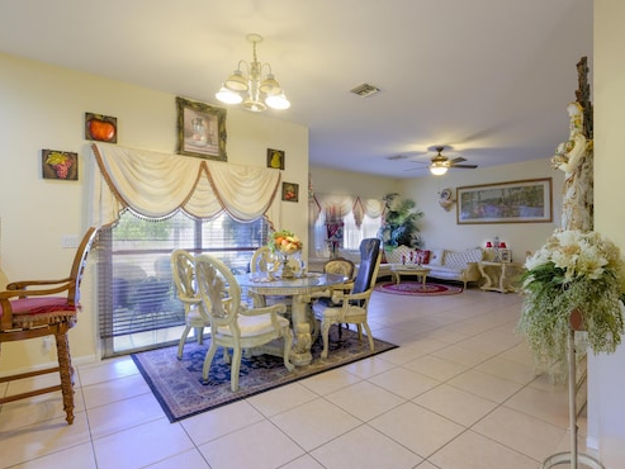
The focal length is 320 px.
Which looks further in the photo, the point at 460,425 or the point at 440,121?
the point at 440,121

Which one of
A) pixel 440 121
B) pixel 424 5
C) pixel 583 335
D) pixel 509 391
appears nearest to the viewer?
pixel 583 335

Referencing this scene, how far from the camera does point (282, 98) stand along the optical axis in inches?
95.1

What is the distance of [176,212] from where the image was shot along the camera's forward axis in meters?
3.53

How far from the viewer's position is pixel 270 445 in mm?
1879

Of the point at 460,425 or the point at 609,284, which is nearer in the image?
the point at 609,284

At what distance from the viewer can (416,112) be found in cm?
382

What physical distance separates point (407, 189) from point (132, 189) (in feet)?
23.2

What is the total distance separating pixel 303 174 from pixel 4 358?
346 cm

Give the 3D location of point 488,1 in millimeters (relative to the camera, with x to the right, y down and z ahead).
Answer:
(1110, -1461, 1924)

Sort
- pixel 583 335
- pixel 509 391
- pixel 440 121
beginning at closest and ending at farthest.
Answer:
pixel 583 335 → pixel 509 391 → pixel 440 121

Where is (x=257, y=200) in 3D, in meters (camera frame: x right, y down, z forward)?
(-0.65, -0.42, 4.01)

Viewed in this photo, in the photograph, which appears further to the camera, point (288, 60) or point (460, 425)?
point (288, 60)

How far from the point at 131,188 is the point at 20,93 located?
109 centimetres

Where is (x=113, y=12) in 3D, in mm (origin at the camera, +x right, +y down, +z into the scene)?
(-1298, -1467, 2179)

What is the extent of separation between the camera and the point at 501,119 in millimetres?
4022

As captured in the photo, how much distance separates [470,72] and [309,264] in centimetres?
463

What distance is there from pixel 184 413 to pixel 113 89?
9.78 ft

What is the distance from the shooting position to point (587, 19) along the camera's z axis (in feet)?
6.66

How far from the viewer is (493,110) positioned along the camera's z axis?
3.72m

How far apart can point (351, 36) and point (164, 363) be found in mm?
3220

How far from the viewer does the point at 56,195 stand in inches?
118

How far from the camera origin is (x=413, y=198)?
8.57 metres
